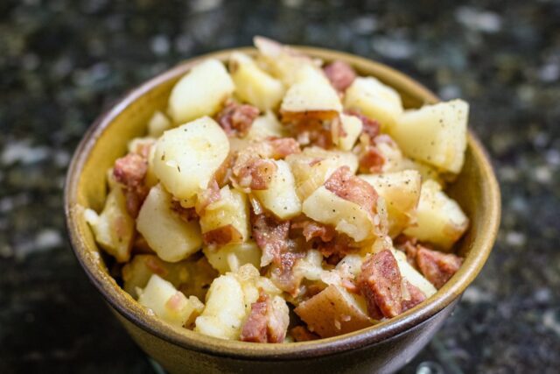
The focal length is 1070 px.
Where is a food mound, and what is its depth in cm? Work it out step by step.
Pixel: (284, 200)
Opposite edges: (87, 221), (452, 179)
Apparent span = sqrt((452 - 87)^2 + (221 - 179)^2) = 367 px
Physical span: about 12.2 cm
Depth = focal length * physical span / apparent span = 1070 * 12.2 / 367 = 35.6 cm
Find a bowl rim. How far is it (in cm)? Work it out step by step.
Pixel: (281, 348)
Opposite edges: (67, 225), (491, 246)
Apparent span = sqrt((491 - 67)^2 + (246 - 225)^2) = 425 px
Physical span: about 13.2 cm
Depth = focal length * physical span / apparent span = 1070 * 13.2 / 425 = 33.2 cm
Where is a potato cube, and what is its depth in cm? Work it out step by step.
Pixel: (190, 157)
Opposite edges: (165, 188), (217, 123)
Apparent span = sqrt((217 - 165)^2 + (188 - 123)^2) = 83 px
Physical span: about 2.7 cm
Depth = focal length * physical span / apparent span = 1070 * 2.7 / 83 = 34.8 cm
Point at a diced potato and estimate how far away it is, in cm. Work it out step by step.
Pixel: (345, 215)
Opposite edges: (304, 201), (382, 229)
Apparent span = sqrt((382 - 304)^2 + (229 - 201)^2) = 83 px
Physical span: about 2.6 cm
Depth = focal length * physical span / apparent span = 1070 * 2.6 / 83 = 33.5 cm
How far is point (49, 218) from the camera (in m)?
0.482
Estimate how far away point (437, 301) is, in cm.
32.6
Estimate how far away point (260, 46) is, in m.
0.404
